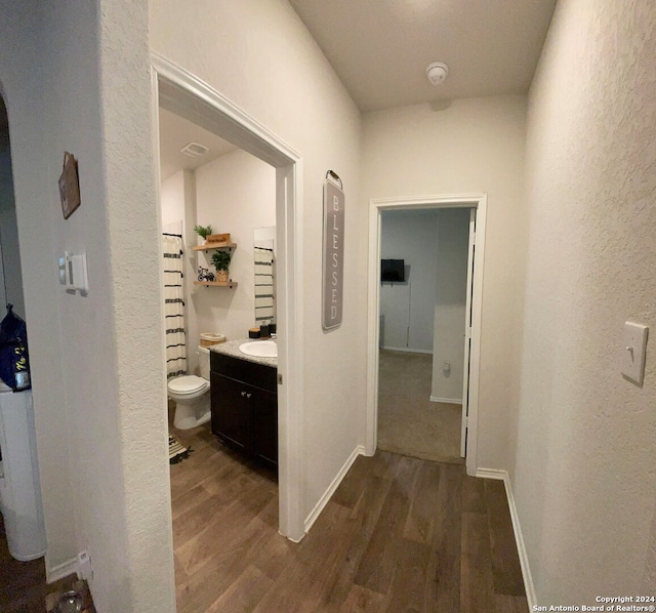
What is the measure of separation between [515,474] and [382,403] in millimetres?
1723

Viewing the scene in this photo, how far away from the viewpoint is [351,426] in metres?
2.29

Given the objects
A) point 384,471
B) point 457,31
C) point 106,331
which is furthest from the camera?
point 384,471

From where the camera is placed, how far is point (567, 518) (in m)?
0.93

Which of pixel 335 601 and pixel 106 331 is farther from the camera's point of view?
pixel 335 601

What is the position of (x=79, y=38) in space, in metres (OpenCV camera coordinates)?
(-0.60, -0.64, 0.69)

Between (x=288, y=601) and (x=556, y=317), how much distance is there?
166cm

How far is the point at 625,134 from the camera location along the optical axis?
2.20 ft

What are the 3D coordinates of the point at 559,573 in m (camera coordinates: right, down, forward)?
(0.78, 0.91, 0.99)

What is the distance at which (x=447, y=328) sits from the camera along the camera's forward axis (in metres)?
3.41

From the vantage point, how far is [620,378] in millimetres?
664

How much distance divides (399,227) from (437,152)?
3731 millimetres

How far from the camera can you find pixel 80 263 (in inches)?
30.3

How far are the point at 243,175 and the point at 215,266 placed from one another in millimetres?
943

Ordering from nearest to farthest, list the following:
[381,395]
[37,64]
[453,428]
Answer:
1. [37,64]
2. [453,428]
3. [381,395]

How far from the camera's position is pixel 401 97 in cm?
205

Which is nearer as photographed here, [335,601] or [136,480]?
[136,480]

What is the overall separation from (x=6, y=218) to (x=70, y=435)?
2.10m

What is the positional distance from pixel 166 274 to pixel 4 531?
7.33 ft

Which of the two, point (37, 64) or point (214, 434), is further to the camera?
point (214, 434)

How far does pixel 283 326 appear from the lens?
1531 mm

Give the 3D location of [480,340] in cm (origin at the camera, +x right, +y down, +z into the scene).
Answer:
(112, 25, 213)

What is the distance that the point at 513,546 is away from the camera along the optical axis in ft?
5.19
